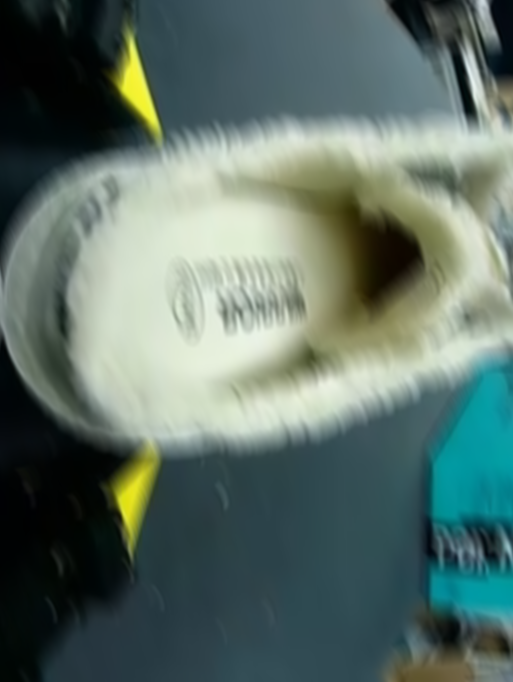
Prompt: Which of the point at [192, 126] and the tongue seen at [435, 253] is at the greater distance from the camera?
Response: My answer is the point at [192, 126].

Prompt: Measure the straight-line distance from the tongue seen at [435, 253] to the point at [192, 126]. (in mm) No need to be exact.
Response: Roughly 99mm.

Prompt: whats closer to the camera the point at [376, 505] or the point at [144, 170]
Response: Looks like the point at [144, 170].

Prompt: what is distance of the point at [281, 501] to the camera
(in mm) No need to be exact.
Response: 191mm from the camera.

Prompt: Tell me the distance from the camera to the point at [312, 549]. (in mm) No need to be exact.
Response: About 214mm.

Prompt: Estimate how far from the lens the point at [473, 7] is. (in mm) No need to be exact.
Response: Somewhere near 1928mm.

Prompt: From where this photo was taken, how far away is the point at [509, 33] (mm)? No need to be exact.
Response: Estimated at 1963mm.

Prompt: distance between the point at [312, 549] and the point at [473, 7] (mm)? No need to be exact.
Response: Around 3235mm.

